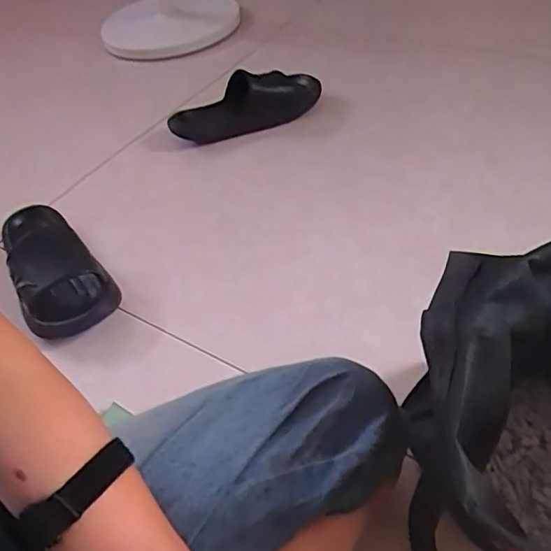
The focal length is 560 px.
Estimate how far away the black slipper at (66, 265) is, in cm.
72.7
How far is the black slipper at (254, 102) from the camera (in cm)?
95.3
